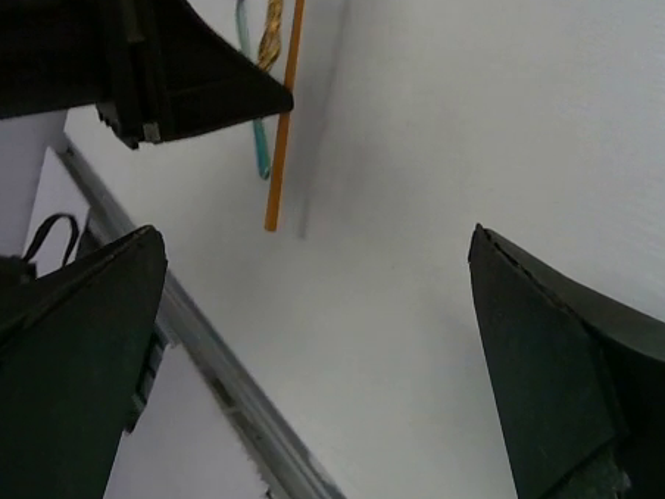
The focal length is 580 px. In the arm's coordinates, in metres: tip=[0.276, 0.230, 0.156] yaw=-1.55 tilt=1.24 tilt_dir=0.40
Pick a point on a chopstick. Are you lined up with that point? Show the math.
Chopstick: at (277, 174)
Where the gripper would land if it went straight down: (570, 258)
Offset right in the picture: about -0.191 m
Offset up in the picture: about 0.061 m
Picture right, in the arm's axes = (cos(yaw), sin(yaw)) = (cos(-1.55), sin(-1.55)) = (0.021, -1.000)
Picture up, in the arm's axes = (-sin(yaw), cos(yaw)) = (1.000, 0.021)
Move = offset right * picture right + offset up * picture up = -0.191 * (0.021, -1.000) + 0.061 * (1.000, 0.021) = (0.057, 0.192) m
Target = tip + move = (0.276, 0.230) + (0.057, 0.192) = (0.333, 0.422) m
Distance to move = sqrt(0.057^2 + 0.192^2) = 0.200 m
Lined up (within 0.02 m)? 0.200 >= 0.02, so no
